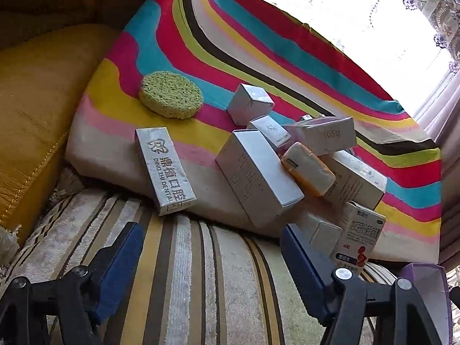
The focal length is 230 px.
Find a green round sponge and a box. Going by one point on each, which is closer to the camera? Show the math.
Green round sponge: pixel (165, 92), depth ~ 25.1 cm
Box: pixel (266, 189), depth ~ 18.6 cm
Comparison: 18.6 < 25.1
Answer: box
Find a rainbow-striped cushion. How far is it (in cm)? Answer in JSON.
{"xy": [199, 28], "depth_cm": 40.2}
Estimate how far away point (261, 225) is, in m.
0.197
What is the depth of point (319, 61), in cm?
60.8
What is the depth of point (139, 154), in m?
0.194
